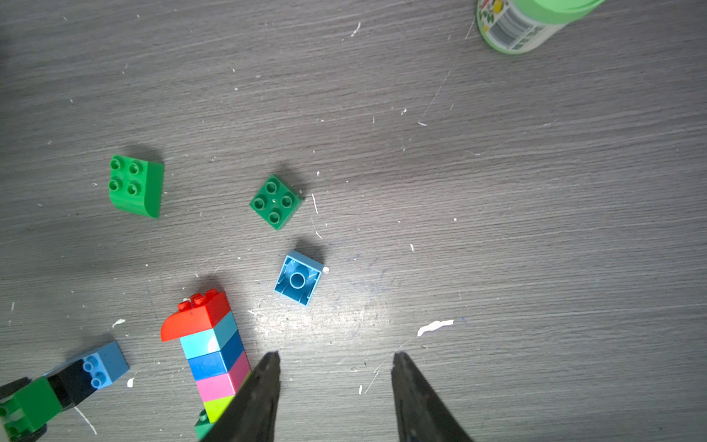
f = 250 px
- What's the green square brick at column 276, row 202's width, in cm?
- 3.3 centimeters
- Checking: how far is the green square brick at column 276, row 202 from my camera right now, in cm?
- 20.3 centimeters
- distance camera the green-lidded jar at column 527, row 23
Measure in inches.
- 6.4 inches
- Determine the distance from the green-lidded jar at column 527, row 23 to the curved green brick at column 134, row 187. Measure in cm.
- 31.1 centimeters
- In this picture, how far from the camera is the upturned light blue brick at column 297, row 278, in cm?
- 21.1 centimeters
